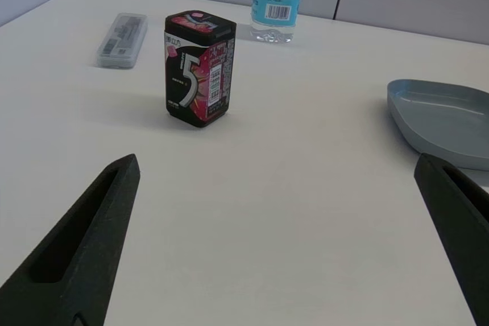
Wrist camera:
<question>Determine whether the dark gum box at pixel (x=199, y=67) is narrower than 80 millimeters.</question>
<answer>yes</answer>
<question>Between the grey plate at pixel (x=468, y=126) and the dark gum box at pixel (x=199, y=67), what's closest to the camera?</question>
<answer>the dark gum box</answer>
<question>What's the overall length of the dark gum box at pixel (x=199, y=67)?</question>
<answer>89 millimeters</answer>
